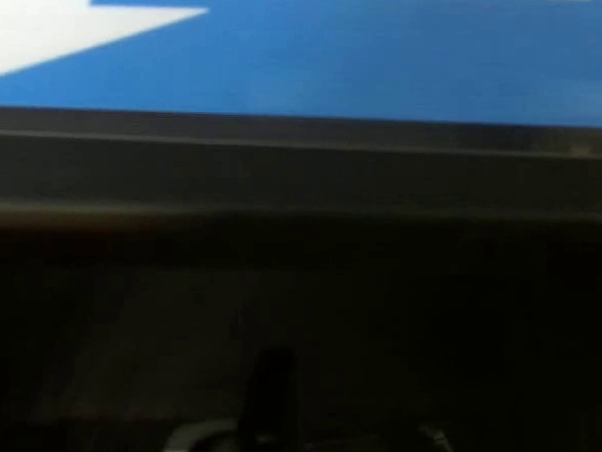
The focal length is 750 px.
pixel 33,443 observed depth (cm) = 48.5
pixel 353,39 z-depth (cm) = 16.0
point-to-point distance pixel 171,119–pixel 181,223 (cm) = 2.3
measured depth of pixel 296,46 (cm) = 16.0
